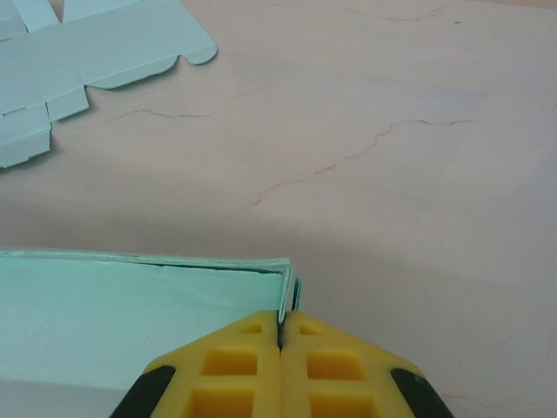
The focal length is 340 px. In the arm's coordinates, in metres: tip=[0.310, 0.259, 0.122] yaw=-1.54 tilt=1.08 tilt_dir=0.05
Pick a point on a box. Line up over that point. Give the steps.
Box: at (130, 305)
Spot straight below the gripper: (287, 388)
Error right in the image ≈ -0.083 m
Error up in the image ≈ 0.036 m
Image right, in the arm's axes = (cos(yaw), sin(yaw)) = (cos(-1.54), sin(-1.54)) = (0.031, -1.000)
Image up, in the arm's axes = (-sin(yaw), cos(yaw)) = (1.000, 0.031)
Move = error right × image right + error up × image up = -0.083 × (0.031, -1.000) + 0.036 × (1.000, 0.031) = (0.033, 0.084) m
Goal = tip + move = (0.310, 0.259) + (0.033, 0.084) = (0.343, 0.343) m
Distance to move = √(0.033² + 0.084²) = 0.090 m
Lined up before the move (within 0.02 m)? 0.090 ≥ 0.02, so no
